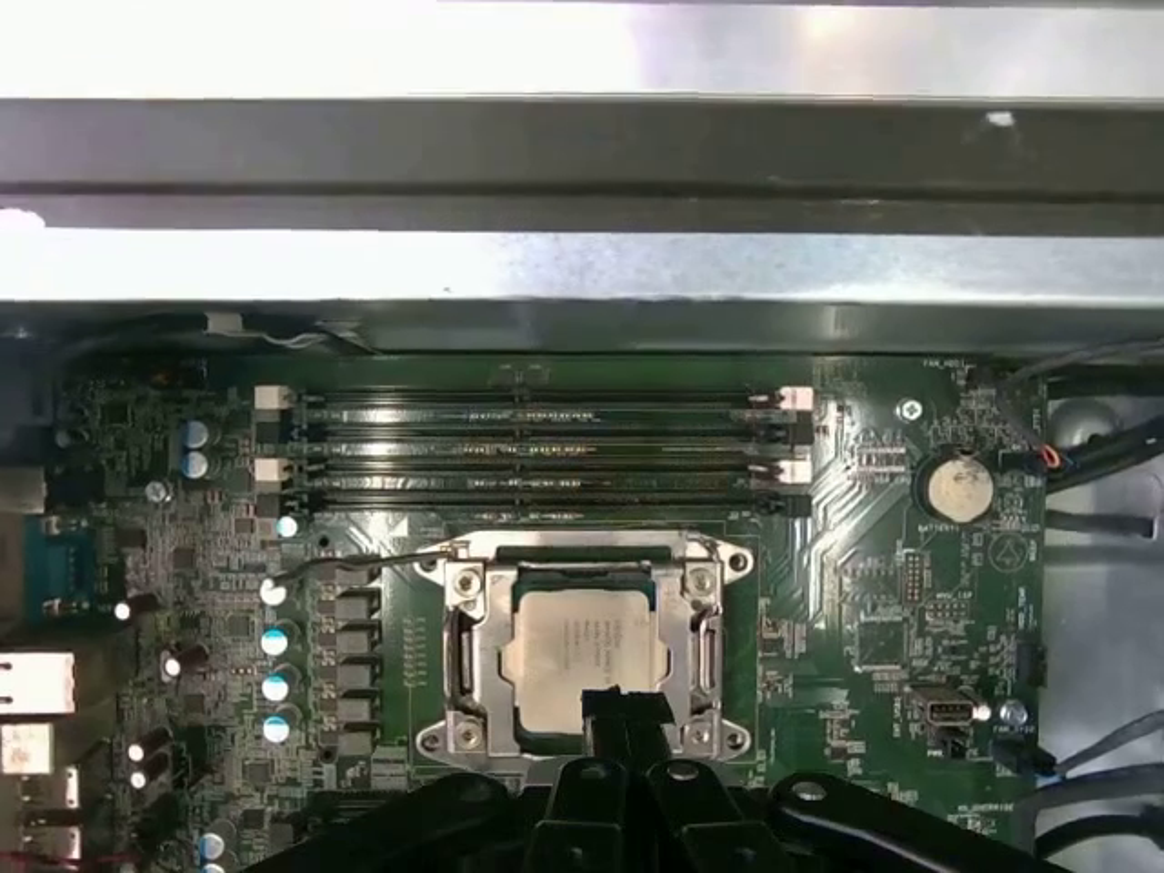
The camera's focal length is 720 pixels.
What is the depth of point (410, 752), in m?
0.22
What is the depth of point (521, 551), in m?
0.22
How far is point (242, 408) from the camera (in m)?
0.22
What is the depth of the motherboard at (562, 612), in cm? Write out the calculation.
True span ≈ 30.9 cm
Opposite edges: (24, 612), (1039, 612)
Span in the image = 1039 - 24 = 1015 px
Distance = focal length * true span / span in the image = 720 * 30.9 / 1015 = 21.9 cm
